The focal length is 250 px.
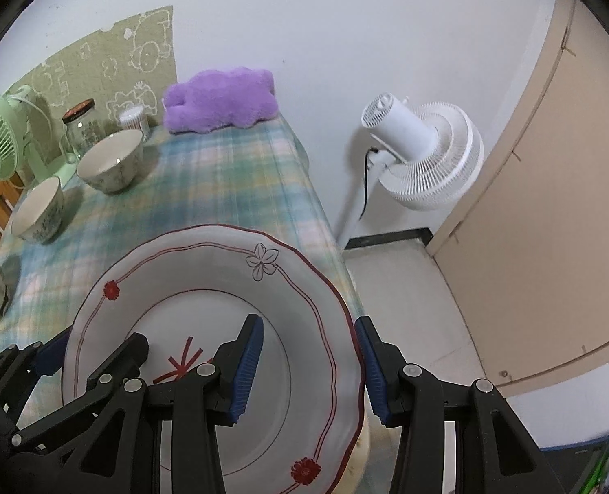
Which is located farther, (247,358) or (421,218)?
(421,218)

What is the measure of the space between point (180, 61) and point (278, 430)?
1.917 ft

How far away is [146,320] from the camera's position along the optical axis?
135mm

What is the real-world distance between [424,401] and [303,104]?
0.614 metres

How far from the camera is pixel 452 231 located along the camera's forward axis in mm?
1045

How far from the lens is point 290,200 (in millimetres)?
335

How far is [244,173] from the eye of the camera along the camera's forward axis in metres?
0.361

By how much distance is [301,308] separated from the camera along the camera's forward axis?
0.119m

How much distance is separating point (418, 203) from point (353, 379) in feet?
1.594

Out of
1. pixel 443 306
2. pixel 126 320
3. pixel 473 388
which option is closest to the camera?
pixel 473 388

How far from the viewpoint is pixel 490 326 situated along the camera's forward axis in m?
0.858

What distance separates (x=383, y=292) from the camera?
3.564ft

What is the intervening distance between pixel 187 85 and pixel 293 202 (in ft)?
1.091

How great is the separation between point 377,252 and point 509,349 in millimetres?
807

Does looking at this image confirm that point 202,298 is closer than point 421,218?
Yes

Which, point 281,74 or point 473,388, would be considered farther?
point 281,74

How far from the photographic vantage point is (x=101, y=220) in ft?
0.944

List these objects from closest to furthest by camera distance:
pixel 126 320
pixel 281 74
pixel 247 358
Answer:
1. pixel 247 358
2. pixel 126 320
3. pixel 281 74

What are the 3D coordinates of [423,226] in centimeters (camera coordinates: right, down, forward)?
(60.6, -11.2, 118.6)

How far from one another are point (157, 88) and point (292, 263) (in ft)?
1.725

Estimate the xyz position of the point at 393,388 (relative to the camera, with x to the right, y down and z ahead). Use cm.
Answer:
(2.9, 4.6, 6.9)

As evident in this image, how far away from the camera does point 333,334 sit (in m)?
0.106

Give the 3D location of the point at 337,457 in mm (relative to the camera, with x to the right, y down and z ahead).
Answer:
(13, 87, 76)
